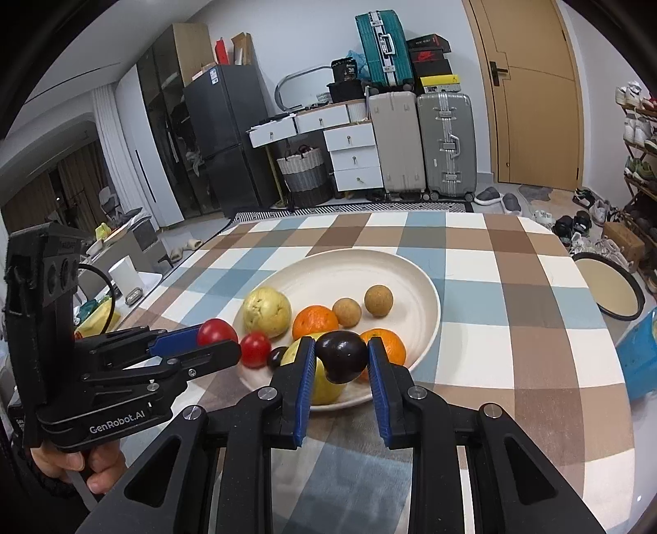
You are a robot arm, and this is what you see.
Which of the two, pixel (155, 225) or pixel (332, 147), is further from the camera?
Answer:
Pixel (155, 225)
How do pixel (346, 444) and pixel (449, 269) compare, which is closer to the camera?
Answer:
Pixel (346, 444)
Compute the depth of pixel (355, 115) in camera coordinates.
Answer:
1.41 meters
